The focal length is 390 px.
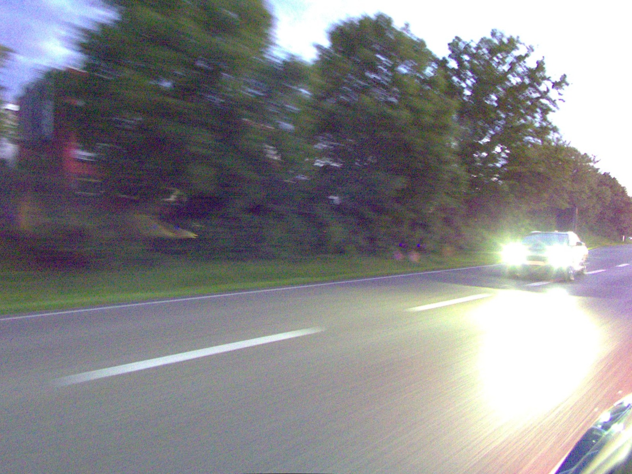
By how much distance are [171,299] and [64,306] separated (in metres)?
2.03

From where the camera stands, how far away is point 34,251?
1055 cm

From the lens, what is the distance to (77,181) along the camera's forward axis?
12455 mm

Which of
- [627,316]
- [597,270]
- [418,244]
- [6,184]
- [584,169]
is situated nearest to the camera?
[627,316]

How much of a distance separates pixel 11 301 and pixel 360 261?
13373 millimetres

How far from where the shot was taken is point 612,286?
11.9 metres

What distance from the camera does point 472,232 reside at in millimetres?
27669

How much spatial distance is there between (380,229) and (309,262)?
6718 mm

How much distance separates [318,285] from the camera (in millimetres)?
10958

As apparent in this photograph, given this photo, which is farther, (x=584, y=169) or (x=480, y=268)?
(x=584, y=169)

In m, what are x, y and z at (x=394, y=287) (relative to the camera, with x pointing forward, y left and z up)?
(10.73, -2.08, -1.31)

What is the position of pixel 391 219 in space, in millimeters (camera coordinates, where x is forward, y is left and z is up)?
(22290, -4195, 932)

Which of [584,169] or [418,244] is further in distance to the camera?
[584,169]

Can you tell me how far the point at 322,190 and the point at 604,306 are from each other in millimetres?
13329

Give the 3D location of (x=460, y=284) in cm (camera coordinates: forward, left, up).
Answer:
(1170, -417, -132)

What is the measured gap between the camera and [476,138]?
33.5 metres

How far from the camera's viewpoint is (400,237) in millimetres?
22894

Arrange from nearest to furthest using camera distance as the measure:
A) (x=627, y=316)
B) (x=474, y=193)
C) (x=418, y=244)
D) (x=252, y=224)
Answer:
(x=627, y=316), (x=252, y=224), (x=418, y=244), (x=474, y=193)

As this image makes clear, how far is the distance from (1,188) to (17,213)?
0.84m

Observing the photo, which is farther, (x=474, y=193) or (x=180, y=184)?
(x=474, y=193)

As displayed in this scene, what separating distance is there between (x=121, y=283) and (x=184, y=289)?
176cm

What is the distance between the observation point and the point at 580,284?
479 inches

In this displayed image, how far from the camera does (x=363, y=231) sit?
19.8 metres
